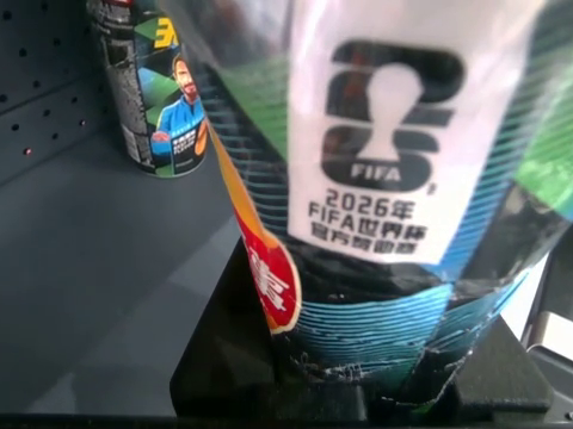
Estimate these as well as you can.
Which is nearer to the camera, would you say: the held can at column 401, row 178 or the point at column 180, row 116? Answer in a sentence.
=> Of the held can at column 401, row 178 and the point at column 180, row 116, the shallower in depth is the held can at column 401, row 178.
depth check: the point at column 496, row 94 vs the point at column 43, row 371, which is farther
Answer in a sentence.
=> Between the point at column 43, row 371 and the point at column 496, row 94, the one that lies farther from the camera is the point at column 43, row 371.
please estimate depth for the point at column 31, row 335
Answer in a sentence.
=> From where the picture was taken, the point at column 31, row 335 is about 241 mm away.
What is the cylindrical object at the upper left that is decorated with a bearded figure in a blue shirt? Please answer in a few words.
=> A printed can
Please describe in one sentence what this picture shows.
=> A container with a FIFA World Cup 2026 label is seen close up in front of a dark gripper, while another printed container stands on a grey surface in the background.
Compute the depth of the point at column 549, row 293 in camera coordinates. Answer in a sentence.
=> From where the picture was taken, the point at column 549, row 293 is about 432 mm away.
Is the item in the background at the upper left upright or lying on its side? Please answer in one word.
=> Upright
